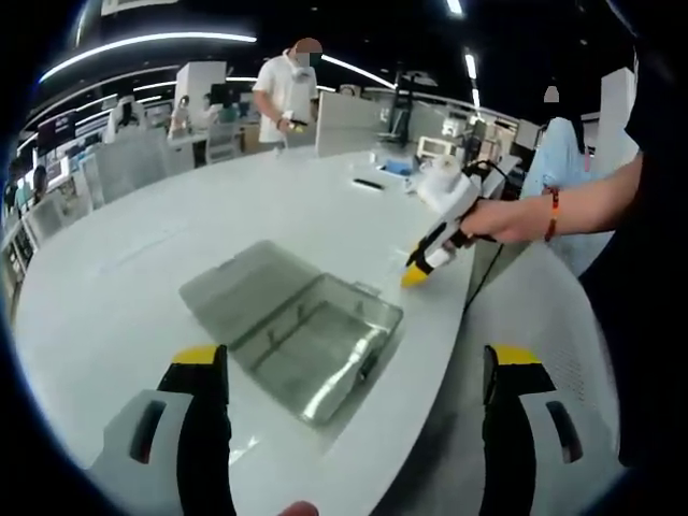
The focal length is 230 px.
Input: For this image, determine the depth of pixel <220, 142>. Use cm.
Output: Roughly 242.2 centimeters
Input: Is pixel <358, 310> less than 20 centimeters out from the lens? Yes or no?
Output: No
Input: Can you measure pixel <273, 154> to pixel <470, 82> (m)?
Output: Roughly 4.821 meters
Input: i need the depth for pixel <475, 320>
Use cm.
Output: Roughly 30.0 centimeters
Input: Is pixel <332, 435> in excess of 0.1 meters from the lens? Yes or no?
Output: Yes
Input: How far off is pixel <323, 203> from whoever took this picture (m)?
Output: Roughly 0.602 meters
